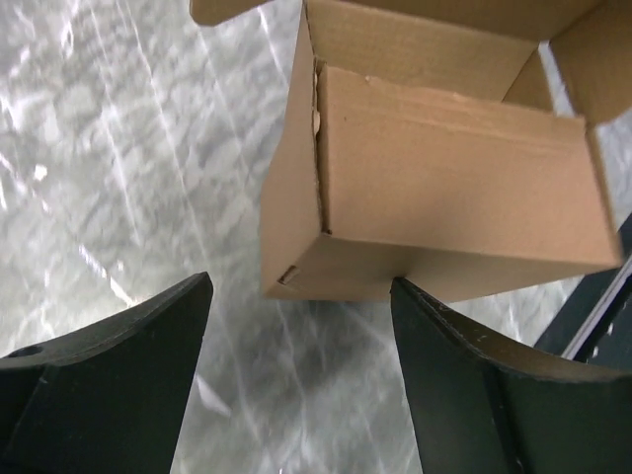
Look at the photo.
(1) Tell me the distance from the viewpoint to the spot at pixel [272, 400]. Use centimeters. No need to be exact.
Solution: around 19 cm
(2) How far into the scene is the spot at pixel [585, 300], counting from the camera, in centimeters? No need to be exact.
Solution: around 26 cm
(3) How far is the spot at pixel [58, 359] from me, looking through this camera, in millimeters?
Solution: around 69 mm
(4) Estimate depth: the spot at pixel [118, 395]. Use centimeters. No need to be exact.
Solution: around 8 cm
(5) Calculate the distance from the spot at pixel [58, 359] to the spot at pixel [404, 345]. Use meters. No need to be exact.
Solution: around 0.10 m
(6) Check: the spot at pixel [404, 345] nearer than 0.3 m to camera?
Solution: yep
